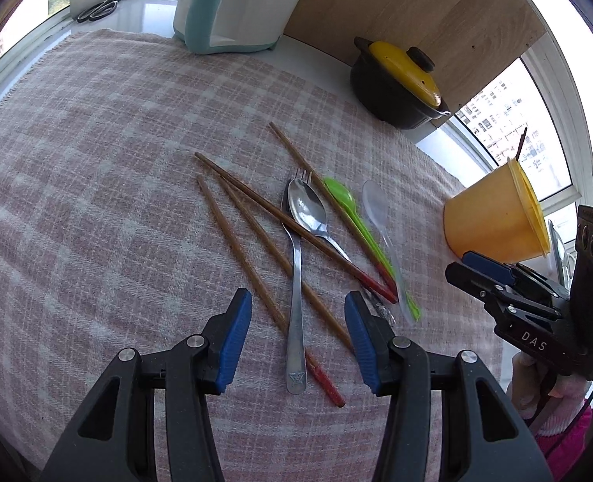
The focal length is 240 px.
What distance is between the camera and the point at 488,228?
0.749 feet

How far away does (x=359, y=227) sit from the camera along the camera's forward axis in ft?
0.740

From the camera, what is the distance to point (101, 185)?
0.139 m

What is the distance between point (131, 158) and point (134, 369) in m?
0.168

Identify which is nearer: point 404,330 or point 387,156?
point 404,330

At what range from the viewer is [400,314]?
0.219 meters

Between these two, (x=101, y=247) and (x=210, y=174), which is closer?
(x=101, y=247)

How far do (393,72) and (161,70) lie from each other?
0.292m

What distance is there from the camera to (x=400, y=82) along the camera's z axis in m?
0.249

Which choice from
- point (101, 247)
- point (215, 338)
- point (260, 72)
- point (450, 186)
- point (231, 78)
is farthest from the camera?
point (450, 186)

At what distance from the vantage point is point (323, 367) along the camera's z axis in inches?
6.76

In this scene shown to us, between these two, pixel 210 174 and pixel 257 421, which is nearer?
pixel 257 421

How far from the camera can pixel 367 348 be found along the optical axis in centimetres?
8.1

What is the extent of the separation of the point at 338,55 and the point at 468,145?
1.482 ft

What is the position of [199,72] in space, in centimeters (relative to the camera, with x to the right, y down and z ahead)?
(-11.1, -19.2, 20.9)

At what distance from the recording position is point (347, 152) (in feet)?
0.841

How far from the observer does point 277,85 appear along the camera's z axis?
248mm

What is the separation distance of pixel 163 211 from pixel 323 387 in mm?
182

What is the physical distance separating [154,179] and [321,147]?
16.8 centimetres

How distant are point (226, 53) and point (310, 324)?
33.4 cm

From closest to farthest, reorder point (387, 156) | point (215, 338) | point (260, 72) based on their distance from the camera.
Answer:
1. point (215, 338)
2. point (260, 72)
3. point (387, 156)

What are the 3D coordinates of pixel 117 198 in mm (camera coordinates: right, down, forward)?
(-136, -32, 143)

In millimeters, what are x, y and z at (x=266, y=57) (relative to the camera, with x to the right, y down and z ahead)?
(-43, -259, 267)
